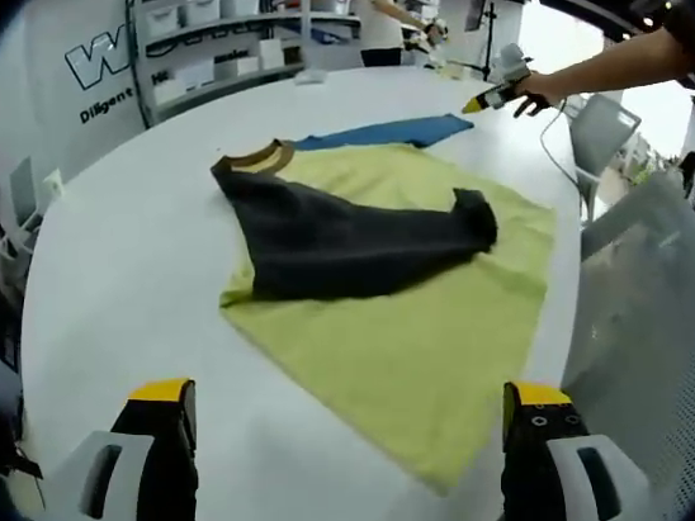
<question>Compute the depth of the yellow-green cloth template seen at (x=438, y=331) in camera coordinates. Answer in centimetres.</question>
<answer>19.0</answer>
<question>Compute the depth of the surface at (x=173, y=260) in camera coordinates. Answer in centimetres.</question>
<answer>24.5</answer>
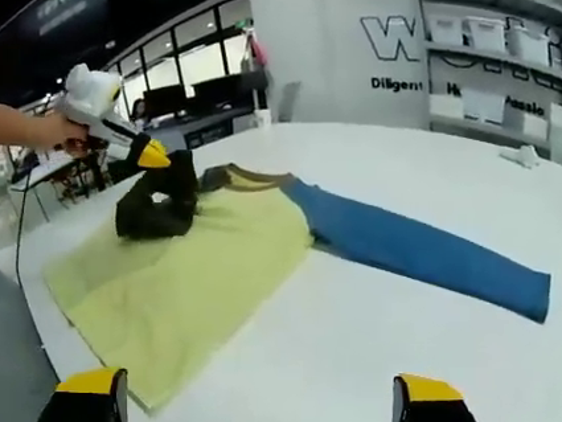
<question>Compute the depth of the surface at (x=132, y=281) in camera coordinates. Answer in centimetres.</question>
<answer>28.9</answer>
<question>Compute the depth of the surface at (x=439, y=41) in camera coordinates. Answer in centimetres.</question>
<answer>151.2</answer>
